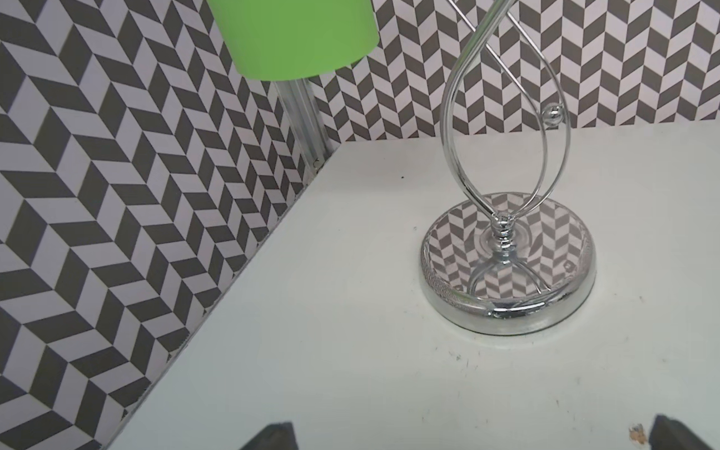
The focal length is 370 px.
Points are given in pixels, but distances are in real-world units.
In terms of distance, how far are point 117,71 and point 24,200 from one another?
12.4 centimetres

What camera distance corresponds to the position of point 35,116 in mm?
339

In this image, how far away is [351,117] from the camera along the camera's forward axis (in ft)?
1.89

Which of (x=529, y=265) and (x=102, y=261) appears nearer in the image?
(x=529, y=265)

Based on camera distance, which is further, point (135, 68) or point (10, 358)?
point (135, 68)

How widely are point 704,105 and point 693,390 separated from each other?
383 mm

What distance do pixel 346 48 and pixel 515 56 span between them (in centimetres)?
32.6

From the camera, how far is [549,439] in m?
0.19

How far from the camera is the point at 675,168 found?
12.75 inches

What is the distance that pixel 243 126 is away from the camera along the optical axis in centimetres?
51.8

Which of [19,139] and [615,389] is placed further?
[19,139]

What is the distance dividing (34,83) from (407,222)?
300 mm

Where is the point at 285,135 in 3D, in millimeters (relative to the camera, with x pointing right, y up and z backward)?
(-100, 122, -590)

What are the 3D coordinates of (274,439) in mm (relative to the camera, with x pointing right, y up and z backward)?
(-17, -44, -90)

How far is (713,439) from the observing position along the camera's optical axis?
0.16 meters

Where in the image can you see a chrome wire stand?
(509,265)

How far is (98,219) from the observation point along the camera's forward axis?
1.236 feet

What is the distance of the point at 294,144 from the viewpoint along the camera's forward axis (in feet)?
2.00
